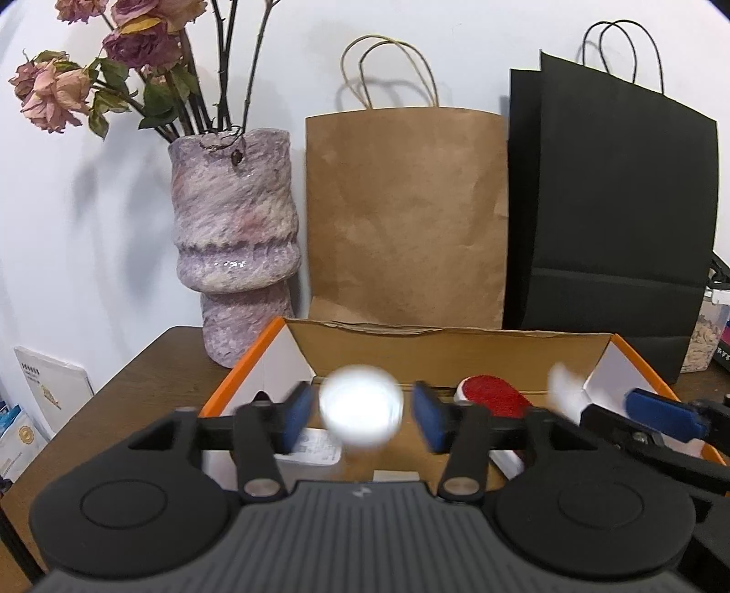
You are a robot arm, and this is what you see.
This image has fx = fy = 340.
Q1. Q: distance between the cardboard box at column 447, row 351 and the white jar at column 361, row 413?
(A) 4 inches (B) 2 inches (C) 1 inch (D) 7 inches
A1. (D)

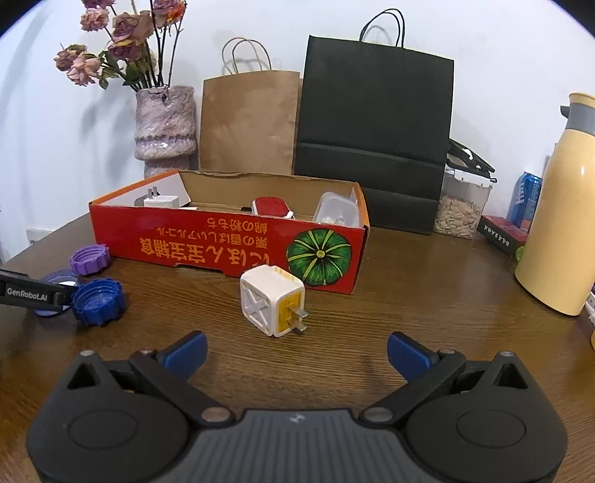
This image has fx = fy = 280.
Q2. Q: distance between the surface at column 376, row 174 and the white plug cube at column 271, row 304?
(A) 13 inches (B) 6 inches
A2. (A)

